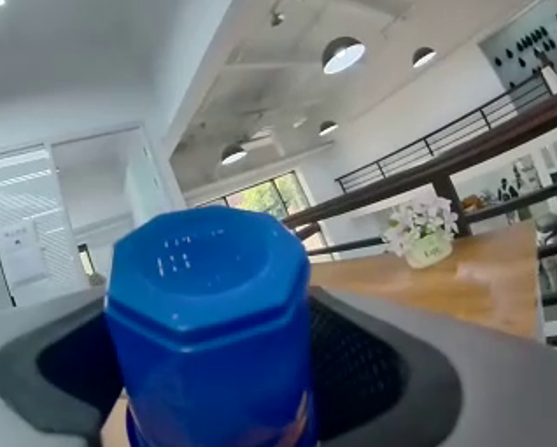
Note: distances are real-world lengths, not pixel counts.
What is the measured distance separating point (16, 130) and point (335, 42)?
3324 mm

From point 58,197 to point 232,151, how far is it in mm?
3305

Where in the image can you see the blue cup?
[211,372]

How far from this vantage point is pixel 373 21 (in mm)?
4226

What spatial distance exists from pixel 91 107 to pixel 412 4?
250.02 inches

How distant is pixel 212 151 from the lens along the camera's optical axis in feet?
18.563

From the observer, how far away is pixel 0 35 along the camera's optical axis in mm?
1245

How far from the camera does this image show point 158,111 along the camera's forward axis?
93.53 inches

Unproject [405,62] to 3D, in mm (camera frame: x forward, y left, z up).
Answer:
(5415, -3201, 3621)

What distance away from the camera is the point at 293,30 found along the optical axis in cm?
364.2

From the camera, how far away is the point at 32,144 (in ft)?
5.390

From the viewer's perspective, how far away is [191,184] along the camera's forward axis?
5.319 meters

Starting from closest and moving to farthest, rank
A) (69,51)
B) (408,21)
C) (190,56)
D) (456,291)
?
(456,291), (190,56), (69,51), (408,21)

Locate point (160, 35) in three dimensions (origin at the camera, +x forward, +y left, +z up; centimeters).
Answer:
(179.1, 101.3, 164.4)

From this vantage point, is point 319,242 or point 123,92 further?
point 319,242

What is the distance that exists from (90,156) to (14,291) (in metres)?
1.505

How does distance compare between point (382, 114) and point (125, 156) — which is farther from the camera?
point (382, 114)

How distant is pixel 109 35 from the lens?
2.071 metres
